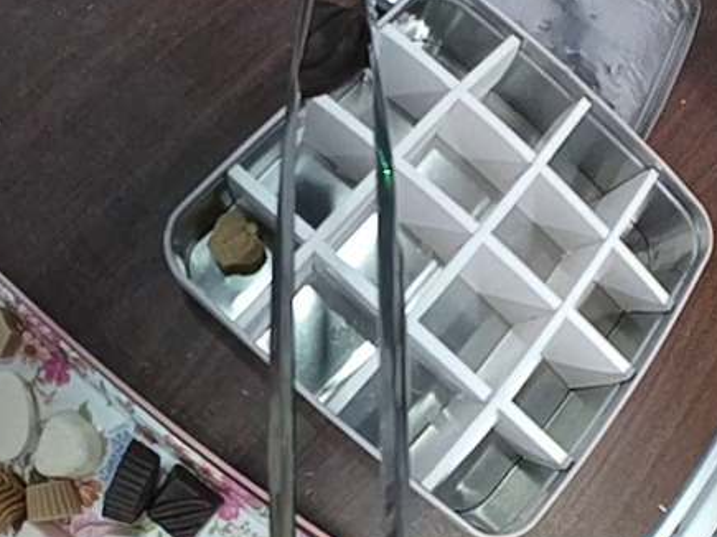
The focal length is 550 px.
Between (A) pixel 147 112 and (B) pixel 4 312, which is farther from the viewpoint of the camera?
(A) pixel 147 112

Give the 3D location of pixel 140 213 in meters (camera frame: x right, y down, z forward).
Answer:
(-0.103, -0.027, 0.249)

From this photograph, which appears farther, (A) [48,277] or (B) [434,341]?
(A) [48,277]

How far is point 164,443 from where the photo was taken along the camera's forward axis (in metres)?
0.219

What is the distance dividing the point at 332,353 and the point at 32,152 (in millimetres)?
184

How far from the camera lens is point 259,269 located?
0.790 feet

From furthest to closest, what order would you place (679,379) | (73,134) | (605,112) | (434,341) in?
(679,379) → (73,134) → (605,112) → (434,341)

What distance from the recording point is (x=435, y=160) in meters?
0.268

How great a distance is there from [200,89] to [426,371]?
0.581 feet

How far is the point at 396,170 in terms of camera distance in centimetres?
21.8

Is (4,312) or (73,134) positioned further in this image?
(73,134)

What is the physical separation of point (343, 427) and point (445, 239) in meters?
0.090

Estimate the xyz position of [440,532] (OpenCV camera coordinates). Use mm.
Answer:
(40, 124, 240)

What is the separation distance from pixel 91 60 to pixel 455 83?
18.9 cm

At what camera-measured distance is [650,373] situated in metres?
0.270

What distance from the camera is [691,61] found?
31.8cm

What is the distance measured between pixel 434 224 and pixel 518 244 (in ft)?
0.183

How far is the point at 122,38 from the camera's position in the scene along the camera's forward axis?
265 millimetres

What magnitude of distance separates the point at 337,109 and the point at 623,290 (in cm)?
15.7

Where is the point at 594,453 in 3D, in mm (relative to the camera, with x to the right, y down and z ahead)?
(122, 93, 257)

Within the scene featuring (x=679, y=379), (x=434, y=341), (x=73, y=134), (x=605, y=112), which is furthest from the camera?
(x=679, y=379)

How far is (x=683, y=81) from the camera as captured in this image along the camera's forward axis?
0.313 meters

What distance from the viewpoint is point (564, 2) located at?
0.305 meters
